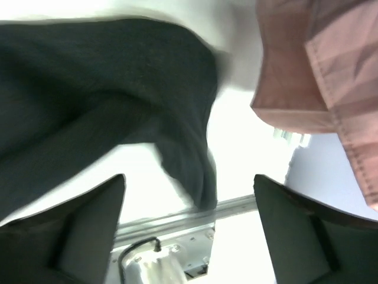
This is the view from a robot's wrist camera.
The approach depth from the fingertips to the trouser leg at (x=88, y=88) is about 10.7 centimetres.
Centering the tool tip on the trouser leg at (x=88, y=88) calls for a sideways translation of 9.7 centimetres to the left.
